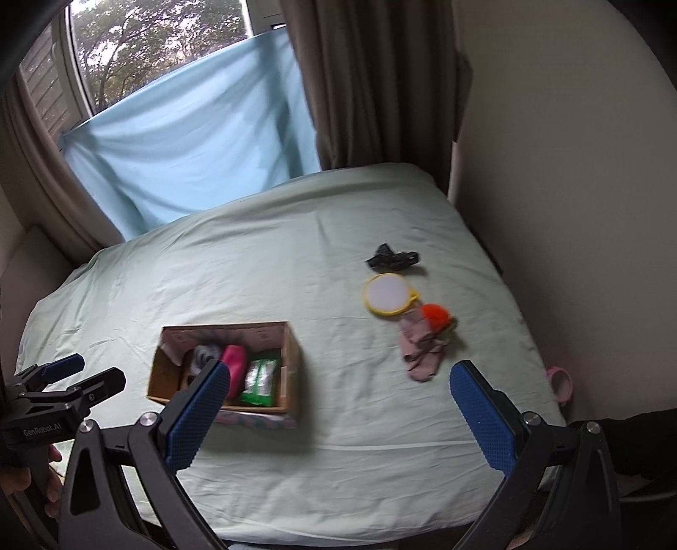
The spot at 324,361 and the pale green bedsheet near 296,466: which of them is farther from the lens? The spot at 324,361.
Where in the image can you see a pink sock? 421,349
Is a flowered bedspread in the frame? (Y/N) N.
